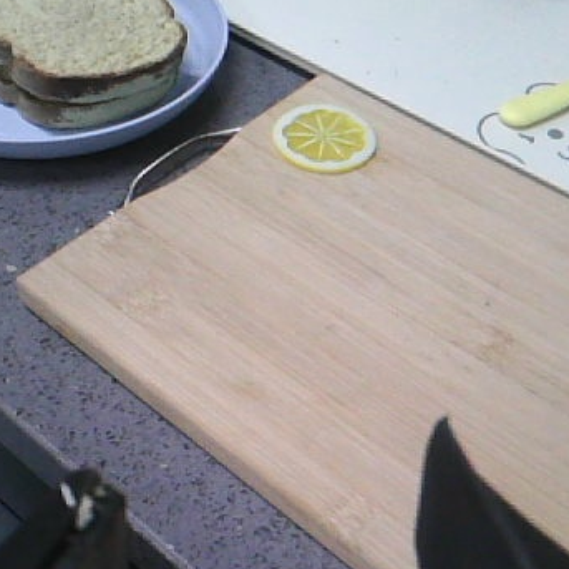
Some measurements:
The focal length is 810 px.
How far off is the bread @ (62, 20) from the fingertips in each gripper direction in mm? left by 110, up by 56, forward by 379
